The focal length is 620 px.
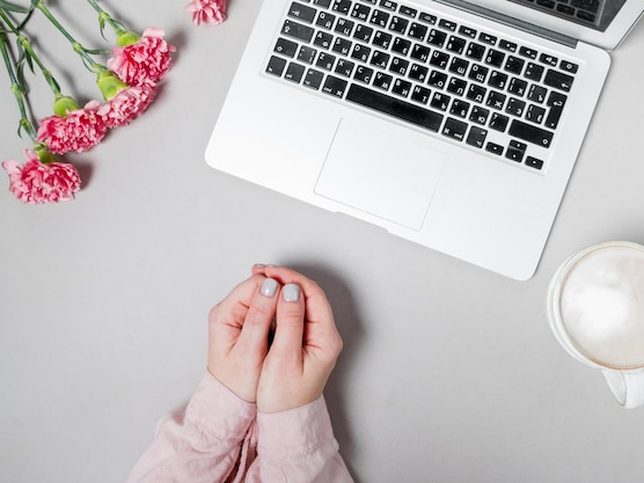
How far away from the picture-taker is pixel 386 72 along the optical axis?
64 cm

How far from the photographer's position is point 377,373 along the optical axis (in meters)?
0.67

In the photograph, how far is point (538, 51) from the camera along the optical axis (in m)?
0.63

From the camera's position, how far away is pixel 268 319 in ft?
2.19

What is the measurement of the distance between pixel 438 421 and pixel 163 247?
1.16 ft

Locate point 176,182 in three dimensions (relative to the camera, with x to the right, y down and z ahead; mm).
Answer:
(-162, -66, 692)

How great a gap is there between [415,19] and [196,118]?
0.26 m

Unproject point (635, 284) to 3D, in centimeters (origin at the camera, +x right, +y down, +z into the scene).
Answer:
(30, 4, 59)

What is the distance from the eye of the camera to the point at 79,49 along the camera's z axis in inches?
26.0

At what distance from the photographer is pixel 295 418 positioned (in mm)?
650

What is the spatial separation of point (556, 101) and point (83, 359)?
0.58 metres

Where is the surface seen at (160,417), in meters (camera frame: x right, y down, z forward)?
(-0.18, 0.19, 0.68)

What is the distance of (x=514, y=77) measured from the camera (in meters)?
0.63

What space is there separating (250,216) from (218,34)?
0.21 metres

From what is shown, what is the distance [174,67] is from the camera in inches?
27.5

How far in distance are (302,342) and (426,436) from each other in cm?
17

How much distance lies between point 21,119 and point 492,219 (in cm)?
52

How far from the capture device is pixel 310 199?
2.14ft
